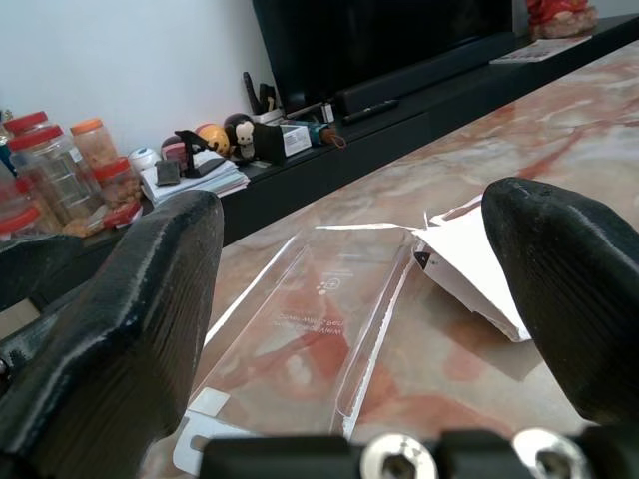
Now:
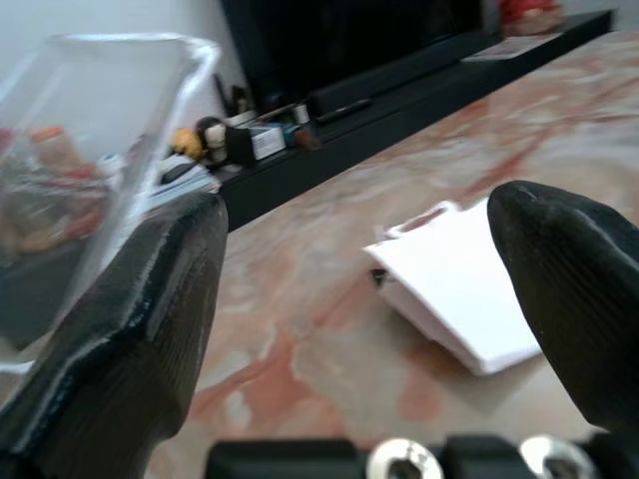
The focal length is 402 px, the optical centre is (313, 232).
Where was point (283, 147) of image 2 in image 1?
[309, 145]
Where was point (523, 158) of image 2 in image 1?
[556, 158]
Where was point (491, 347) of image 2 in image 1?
hidden
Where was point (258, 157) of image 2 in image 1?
[287, 153]
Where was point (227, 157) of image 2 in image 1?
[255, 153]
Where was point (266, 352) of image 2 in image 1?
[319, 324]
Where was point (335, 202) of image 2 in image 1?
[374, 195]
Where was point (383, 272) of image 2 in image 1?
[427, 255]
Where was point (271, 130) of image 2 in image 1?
[299, 128]
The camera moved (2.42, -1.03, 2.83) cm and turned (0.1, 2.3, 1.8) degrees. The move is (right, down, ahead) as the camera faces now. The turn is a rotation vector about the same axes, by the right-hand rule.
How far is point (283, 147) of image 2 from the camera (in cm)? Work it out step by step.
Match in image 1: (309, 145)
Lens distortion: small
Corrected for the turn = (309, 145) rotated by (-0.1, -2.3, -1.8) degrees = (290, 146)
Disparity in x = 290 - 283 = 7 px, too small to triangulate
Depth by eye: about 104.5 cm
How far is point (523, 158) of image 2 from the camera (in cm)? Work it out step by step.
Match in image 1: (556, 158)
Lens distortion: small
Corrected for the turn = (556, 158) rotated by (-0.1, -2.3, -1.8) degrees = (532, 153)
Disparity in x = 532 - 523 = 9 px, too small to triangulate
Depth by eye: about 35.7 cm
